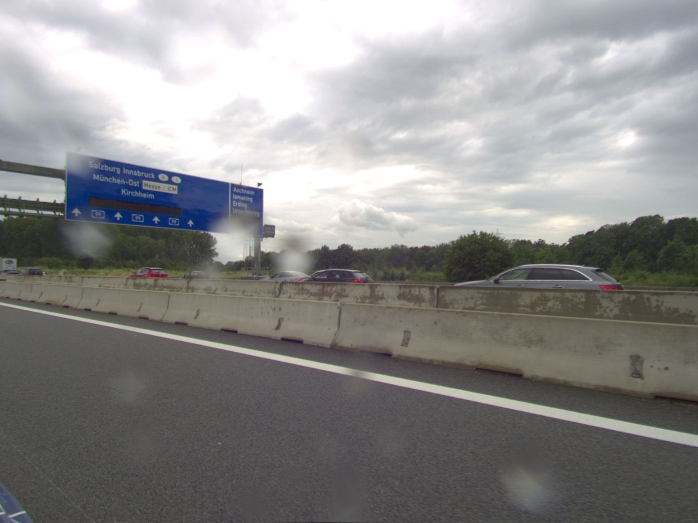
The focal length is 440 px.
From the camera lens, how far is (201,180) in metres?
45.6

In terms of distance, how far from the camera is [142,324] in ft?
36.7

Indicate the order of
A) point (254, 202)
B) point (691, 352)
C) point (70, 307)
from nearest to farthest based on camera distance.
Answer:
point (691, 352), point (70, 307), point (254, 202)

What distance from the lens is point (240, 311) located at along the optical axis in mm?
9530

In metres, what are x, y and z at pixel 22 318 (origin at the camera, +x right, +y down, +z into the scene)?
(-9.90, 1.68, 12.70)

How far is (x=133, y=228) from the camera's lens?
40.1 m

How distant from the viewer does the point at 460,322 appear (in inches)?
253

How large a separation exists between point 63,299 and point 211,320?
389 inches

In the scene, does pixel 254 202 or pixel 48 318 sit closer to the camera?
pixel 48 318

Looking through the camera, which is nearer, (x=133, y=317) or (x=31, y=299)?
(x=133, y=317)

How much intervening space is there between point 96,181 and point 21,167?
5.47 meters

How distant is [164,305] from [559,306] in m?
9.75

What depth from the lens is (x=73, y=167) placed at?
3585 cm

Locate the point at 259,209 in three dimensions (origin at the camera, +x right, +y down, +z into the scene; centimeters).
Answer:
(-1076, -610, 5190)

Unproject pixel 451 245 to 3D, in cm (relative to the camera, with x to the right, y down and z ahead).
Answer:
(1371, -210, 5903)

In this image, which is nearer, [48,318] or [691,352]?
[691,352]

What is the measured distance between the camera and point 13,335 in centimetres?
933

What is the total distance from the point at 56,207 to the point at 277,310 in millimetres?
36599

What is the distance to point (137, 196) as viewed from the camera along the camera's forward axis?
40.2 meters

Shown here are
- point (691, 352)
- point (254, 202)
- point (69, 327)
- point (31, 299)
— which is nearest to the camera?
point (691, 352)

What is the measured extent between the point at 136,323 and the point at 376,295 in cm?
661

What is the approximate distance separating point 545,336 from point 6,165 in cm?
4176

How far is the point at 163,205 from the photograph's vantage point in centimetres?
4226
